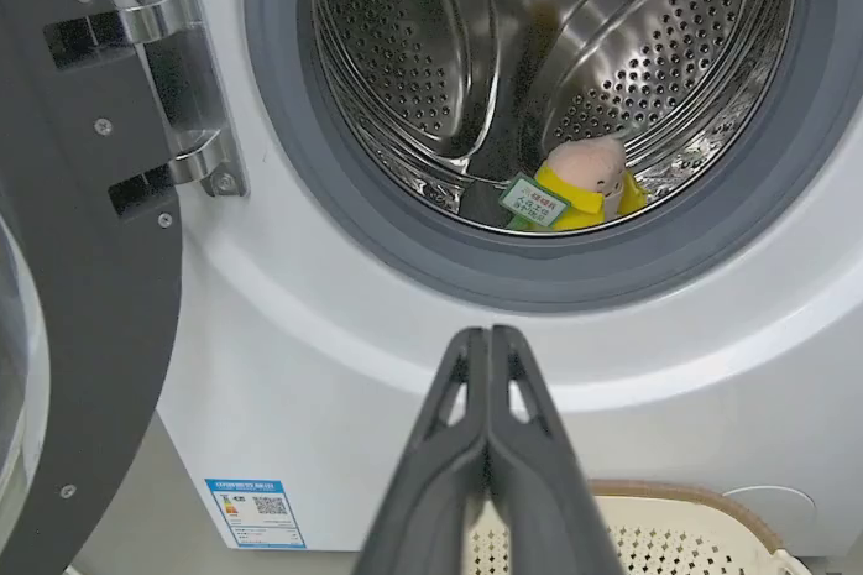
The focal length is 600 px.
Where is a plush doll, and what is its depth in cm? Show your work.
Location: (587, 191)
Opposite edges: (511, 209), (626, 167)
Size in the image = sqrt((626 - 511)^2 + (209 - 167)^2) = 122 px
Actual size ≈ 10.6 cm
Depth = focal length * actual size / size in the image = 600 * 10.6 / 122 = 52.1 cm
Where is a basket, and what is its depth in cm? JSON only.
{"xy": [714, 570], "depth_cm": 51.3}
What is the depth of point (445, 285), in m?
0.416
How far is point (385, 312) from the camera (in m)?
0.433
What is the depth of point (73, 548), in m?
0.334
